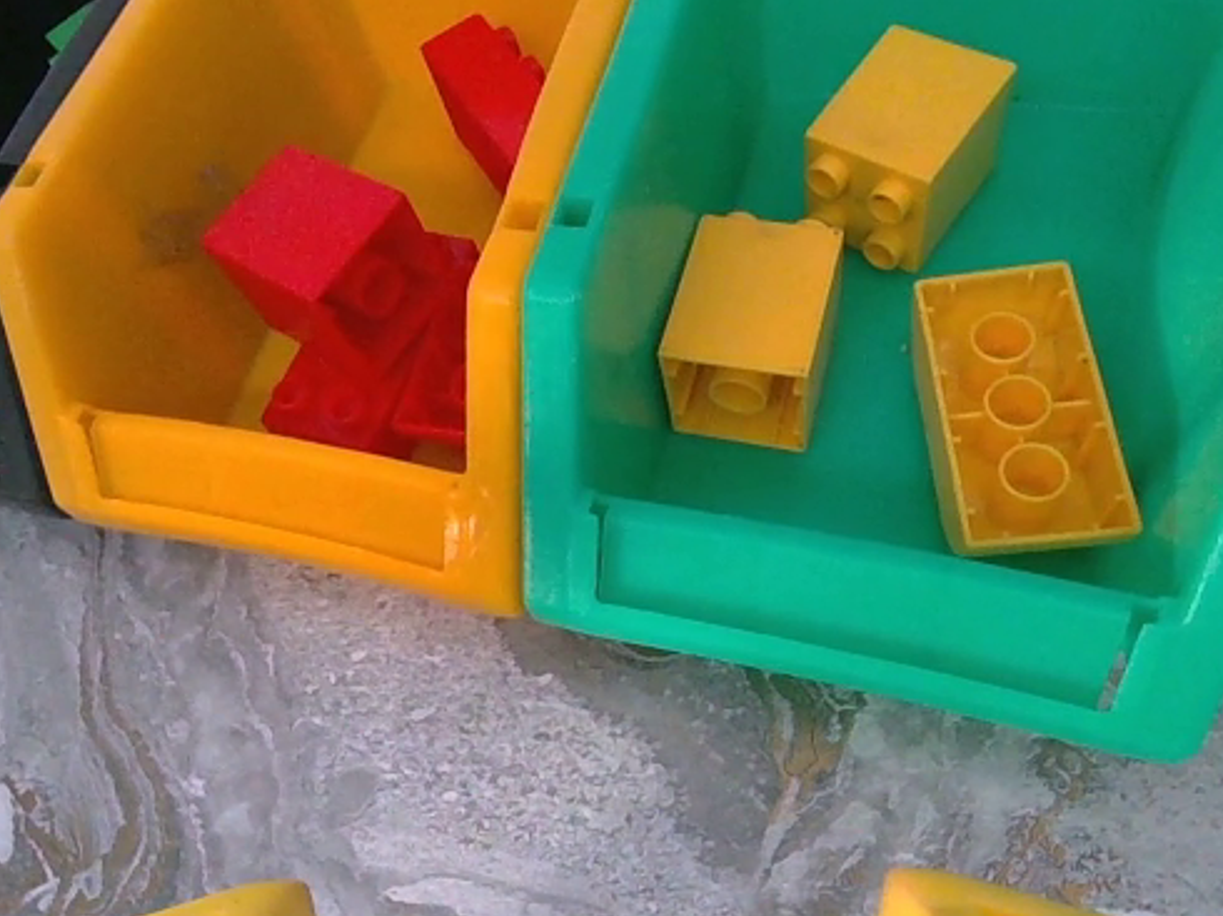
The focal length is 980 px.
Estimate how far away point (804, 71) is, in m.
0.26
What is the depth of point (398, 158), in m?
0.29
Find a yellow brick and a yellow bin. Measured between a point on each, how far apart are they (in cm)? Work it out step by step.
Yellow brick: at (902, 143), depth ≈ 21.4 cm
Yellow bin: at (243, 56), depth ≈ 24.6 cm
Gap in the image plane ≈ 16.1 cm
Depth gap = 24.6 - 21.4 = 3.2 cm
Total distance = sqrt(gap in the image plane^2 + depth gap^2) = sqrt(16.1^2 + 3.2^2) = 16.4 cm
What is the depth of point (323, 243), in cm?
20.6
